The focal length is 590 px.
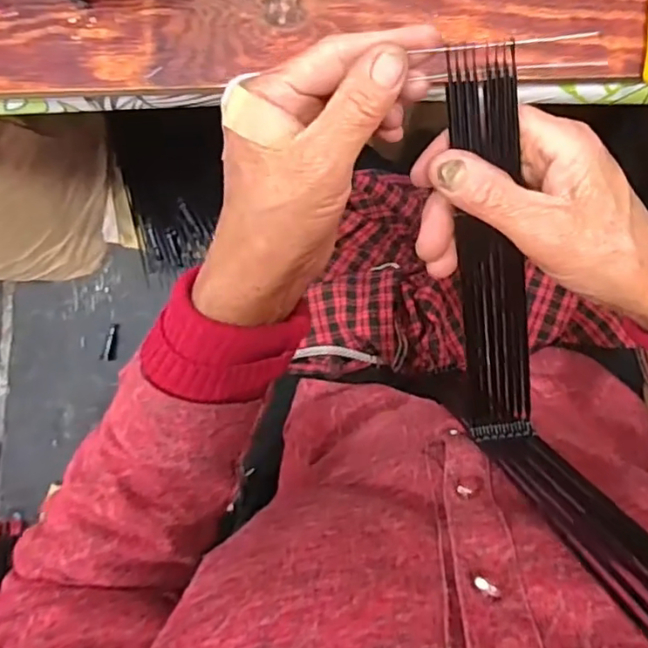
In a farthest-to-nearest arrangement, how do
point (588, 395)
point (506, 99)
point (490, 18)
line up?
point (588, 395) → point (490, 18) → point (506, 99)

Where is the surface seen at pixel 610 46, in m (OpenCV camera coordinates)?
(0.208, -0.201, 0.371)

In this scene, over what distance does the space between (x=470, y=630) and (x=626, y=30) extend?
0.391 metres

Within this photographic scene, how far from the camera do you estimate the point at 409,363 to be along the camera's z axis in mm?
563

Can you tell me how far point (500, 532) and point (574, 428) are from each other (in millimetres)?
267

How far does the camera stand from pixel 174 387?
288mm

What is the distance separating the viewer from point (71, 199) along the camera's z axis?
110.9cm

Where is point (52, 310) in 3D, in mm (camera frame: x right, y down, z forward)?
(-540, -48, 1309)

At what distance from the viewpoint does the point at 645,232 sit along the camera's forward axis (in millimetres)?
236

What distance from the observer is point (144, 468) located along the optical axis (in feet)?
1.015

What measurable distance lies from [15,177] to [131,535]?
81.5 cm

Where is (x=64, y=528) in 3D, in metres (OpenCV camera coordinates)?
(-0.117, 0.090, 0.321)

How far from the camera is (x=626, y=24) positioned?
0.370 meters

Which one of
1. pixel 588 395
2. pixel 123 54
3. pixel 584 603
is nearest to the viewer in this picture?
pixel 584 603

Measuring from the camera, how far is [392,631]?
21.5 centimetres

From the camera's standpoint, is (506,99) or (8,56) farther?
(8,56)

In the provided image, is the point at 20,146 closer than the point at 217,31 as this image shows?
No

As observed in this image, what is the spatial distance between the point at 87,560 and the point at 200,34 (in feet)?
1.093

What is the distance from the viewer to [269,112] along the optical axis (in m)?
0.243

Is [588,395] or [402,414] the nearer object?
[402,414]

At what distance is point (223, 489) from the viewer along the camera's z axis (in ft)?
1.136

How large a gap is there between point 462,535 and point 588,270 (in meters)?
0.122

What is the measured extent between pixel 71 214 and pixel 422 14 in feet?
2.992
